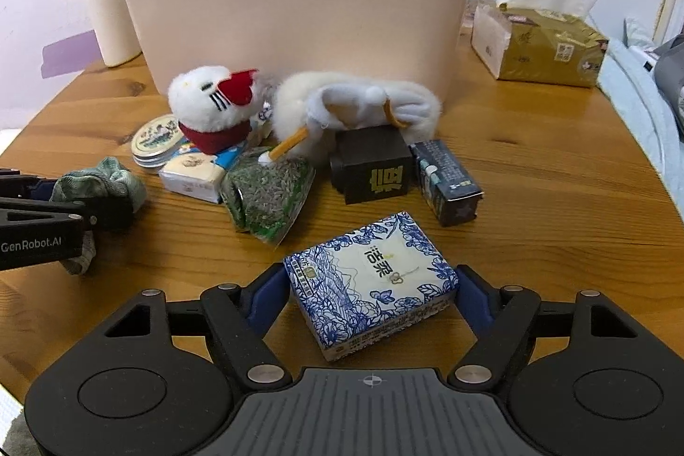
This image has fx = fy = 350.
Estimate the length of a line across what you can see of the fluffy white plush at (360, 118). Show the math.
Real size ≈ 9.9 cm
Opposite edges: (272, 116), (437, 121)
Apparent size = √((437 − 272)² + (121 − 116)²) = 165 px
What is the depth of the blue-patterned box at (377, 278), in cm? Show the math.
Real size ≈ 5.7 cm
Opposite edges: (302, 312), (438, 251)
Apparent size = √((438 − 302)² + (312 − 251)²) = 149 px
Depth = focal length × real size / apparent size = 350 × 5.7 / 149 = 13.4 cm
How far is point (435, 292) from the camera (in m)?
0.123
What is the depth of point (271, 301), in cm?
11.4
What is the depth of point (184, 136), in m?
0.224
